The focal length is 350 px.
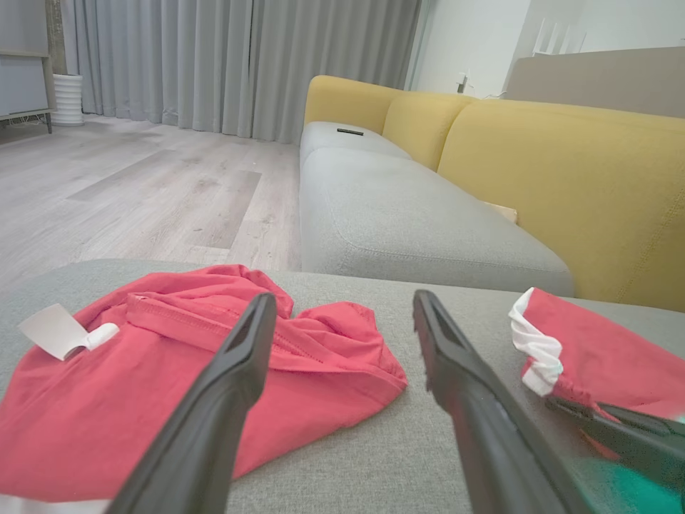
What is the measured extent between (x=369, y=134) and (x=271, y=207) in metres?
0.90

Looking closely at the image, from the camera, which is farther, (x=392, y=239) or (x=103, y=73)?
(x=103, y=73)

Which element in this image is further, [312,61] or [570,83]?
[312,61]

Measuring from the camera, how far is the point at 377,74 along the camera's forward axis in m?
3.45

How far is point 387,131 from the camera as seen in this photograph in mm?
2590

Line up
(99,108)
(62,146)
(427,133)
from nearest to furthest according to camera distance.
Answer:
(427,133), (62,146), (99,108)

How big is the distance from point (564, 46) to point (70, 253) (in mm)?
2230

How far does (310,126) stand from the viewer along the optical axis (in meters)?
2.40

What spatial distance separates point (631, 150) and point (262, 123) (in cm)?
329.9

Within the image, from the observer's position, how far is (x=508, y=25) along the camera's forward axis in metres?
1.78

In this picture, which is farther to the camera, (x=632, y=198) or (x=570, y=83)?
(x=570, y=83)

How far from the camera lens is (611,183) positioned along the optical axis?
2.467ft

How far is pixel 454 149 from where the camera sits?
1.54 meters

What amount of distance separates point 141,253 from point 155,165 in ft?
3.85

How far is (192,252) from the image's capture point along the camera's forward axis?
1202 millimetres

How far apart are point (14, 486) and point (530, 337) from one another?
1.105 feet

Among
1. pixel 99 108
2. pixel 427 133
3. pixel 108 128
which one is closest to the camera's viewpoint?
pixel 427 133

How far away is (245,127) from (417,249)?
3.27 meters

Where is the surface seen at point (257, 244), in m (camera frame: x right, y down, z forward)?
(-0.323, -0.047, 1.338)

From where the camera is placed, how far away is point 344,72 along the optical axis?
11.194 ft

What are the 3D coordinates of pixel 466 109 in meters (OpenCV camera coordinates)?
(0.539, -0.642, 1.537)

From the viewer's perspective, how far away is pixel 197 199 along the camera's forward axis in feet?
5.52

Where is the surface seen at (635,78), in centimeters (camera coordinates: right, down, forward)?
(90.4, -55.1, 105.8)
